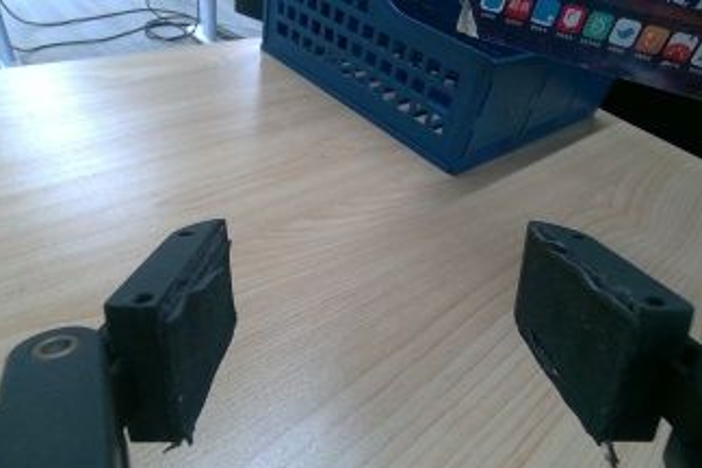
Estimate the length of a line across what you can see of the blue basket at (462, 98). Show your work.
True size ≈ 28.6 cm
Edges: (265, 32), (546, 131)
Apparent size = √((546 − 265)² + (131 − 32)²) = 298 px
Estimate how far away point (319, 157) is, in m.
0.349
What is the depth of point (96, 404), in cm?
5.9
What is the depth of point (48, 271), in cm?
23.1
